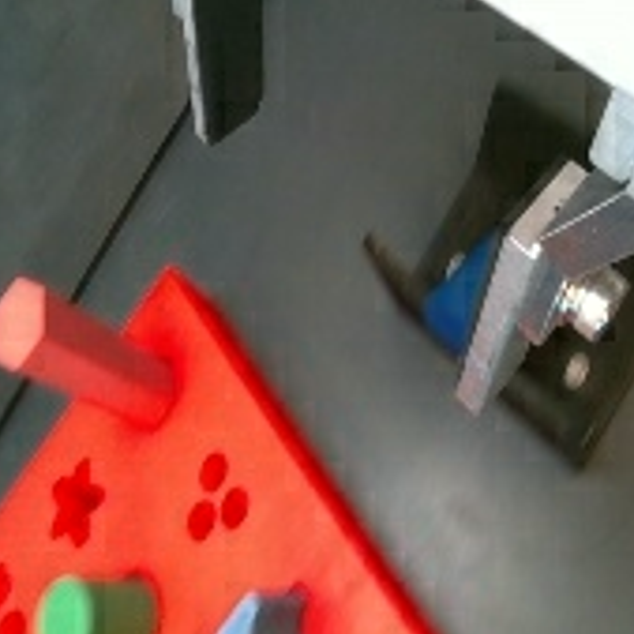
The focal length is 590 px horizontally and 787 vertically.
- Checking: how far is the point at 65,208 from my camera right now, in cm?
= 42.9
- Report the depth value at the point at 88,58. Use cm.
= 41.7
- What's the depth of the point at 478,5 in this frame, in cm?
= 38.3
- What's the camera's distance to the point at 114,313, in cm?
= 43.2
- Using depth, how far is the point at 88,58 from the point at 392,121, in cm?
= 21.8
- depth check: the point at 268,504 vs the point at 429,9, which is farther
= point at 429,9
